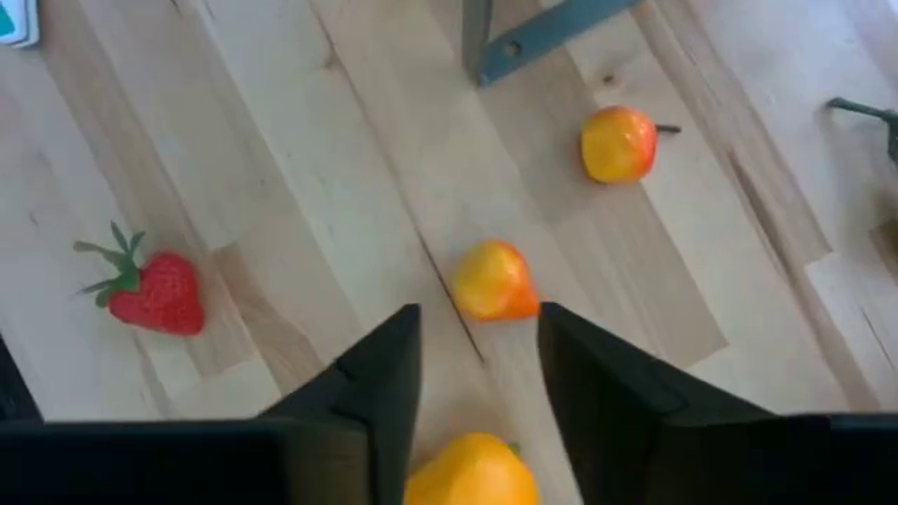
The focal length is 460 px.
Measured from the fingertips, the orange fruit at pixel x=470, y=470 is 8 centimetres away.
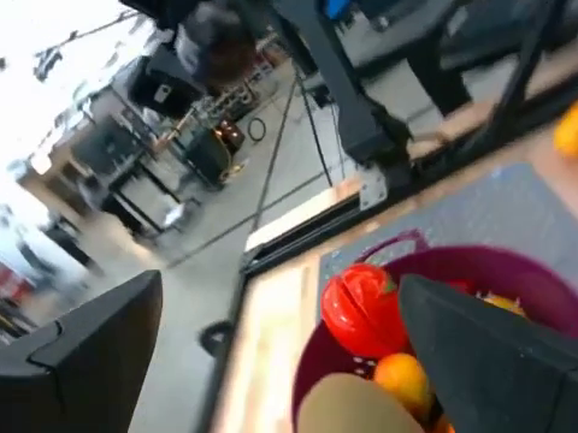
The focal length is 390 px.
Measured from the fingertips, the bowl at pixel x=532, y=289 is 16 centimetres away.
